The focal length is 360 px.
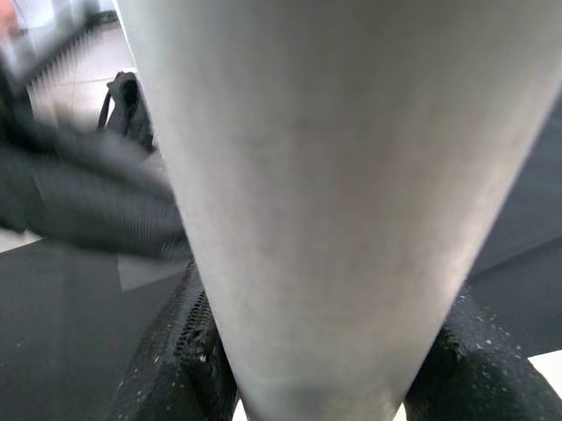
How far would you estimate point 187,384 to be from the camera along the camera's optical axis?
58 millimetres

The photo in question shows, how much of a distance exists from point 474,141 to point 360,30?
0.056 ft

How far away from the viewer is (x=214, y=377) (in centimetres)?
6.2

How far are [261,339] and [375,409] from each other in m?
0.027

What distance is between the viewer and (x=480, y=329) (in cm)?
6.3

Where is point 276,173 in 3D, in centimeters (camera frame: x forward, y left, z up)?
(3.9, 0.0, 0.4)

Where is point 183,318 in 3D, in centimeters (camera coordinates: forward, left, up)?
(6.5, 1.8, -2.0)

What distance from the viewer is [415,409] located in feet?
0.223

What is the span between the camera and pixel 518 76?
0.034m

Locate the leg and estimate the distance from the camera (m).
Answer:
(325, 192), 0.039 m

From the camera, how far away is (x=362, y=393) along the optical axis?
58mm

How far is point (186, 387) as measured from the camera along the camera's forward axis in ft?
0.190

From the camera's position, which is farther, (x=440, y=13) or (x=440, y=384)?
(x=440, y=384)

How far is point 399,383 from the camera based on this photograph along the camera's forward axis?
0.061 meters

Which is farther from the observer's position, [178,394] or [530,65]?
[178,394]
